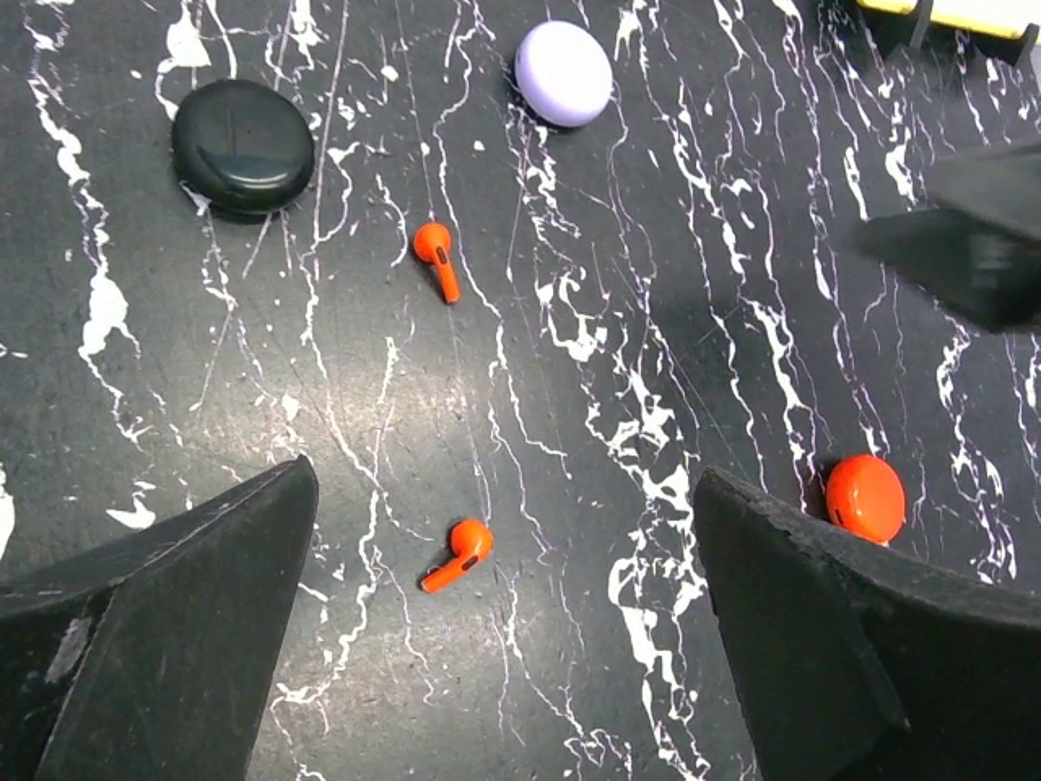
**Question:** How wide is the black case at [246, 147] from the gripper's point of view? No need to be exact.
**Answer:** roughly 49 millimeters

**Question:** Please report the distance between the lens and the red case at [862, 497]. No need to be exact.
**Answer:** roughly 338 millimeters

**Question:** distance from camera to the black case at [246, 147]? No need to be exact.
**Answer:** roughly 226 millimeters

